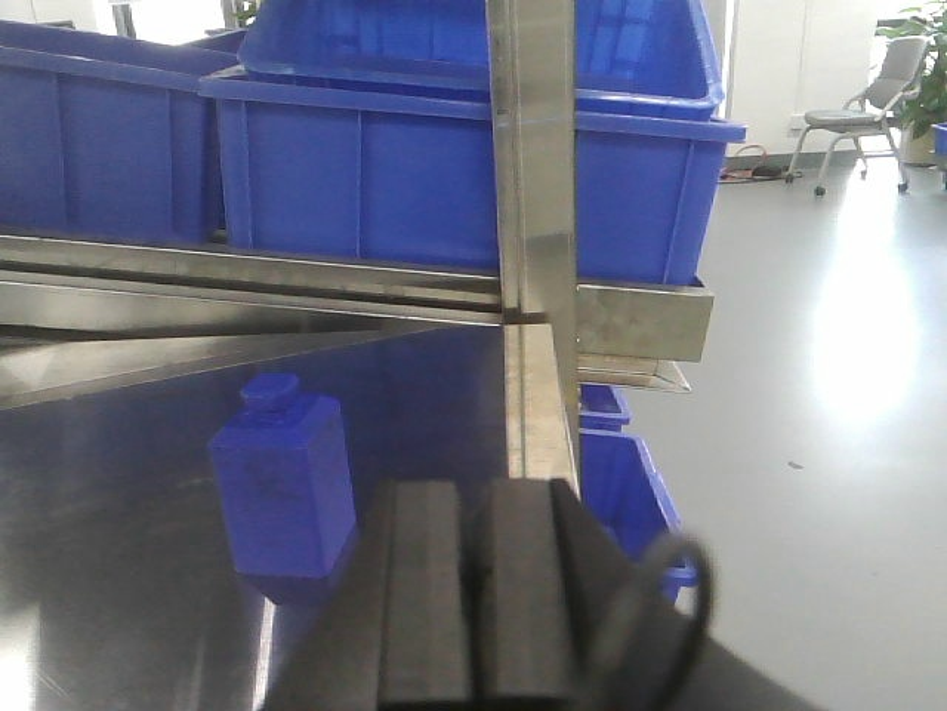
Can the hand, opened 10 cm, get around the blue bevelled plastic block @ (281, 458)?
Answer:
Yes
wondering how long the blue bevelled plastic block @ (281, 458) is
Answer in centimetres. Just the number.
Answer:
9.3
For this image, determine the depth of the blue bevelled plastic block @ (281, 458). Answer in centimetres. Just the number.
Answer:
30.6
